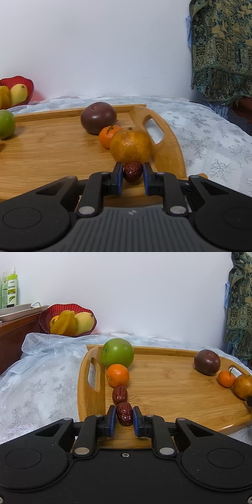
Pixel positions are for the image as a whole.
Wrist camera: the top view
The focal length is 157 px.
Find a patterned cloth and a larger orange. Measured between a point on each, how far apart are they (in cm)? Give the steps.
Patterned cloth: at (231, 46), depth ~ 53.7 cm
Larger orange: at (131, 146), depth ~ 17.0 cm
Difference across the image ~ 59.5 cm
Depth difference = 53.7 - 17.0 = 36.7 cm
Distance = sqrt(difference across the image**2 + depth difference**2) = sqrt(59.5**2 + 36.7**2) = 69.9 cm
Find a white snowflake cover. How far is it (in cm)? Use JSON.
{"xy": [229, 145], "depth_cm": 26.2}
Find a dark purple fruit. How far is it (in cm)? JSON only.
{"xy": [98, 118], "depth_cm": 25.0}
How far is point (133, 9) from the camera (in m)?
0.524
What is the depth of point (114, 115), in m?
0.264
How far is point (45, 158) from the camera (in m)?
0.202
